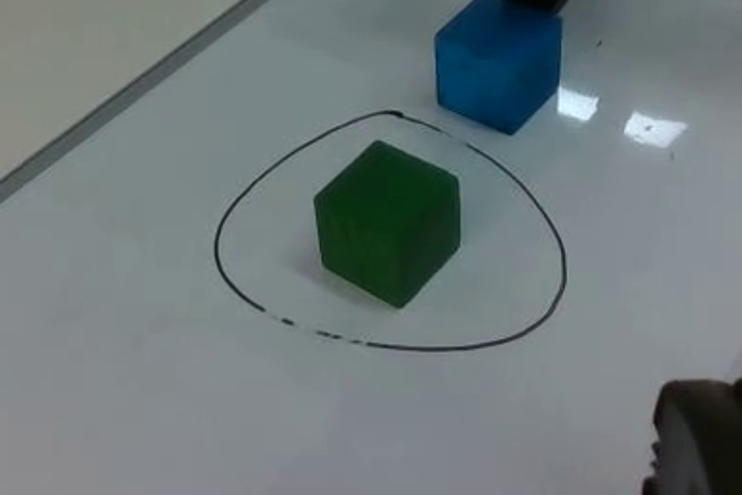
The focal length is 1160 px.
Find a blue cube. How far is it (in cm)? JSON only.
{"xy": [497, 59], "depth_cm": 60.1}
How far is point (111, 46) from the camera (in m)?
0.75
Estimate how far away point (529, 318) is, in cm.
53.2
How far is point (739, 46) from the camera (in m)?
0.66
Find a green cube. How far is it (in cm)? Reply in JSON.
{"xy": [390, 217], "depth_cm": 51.8}
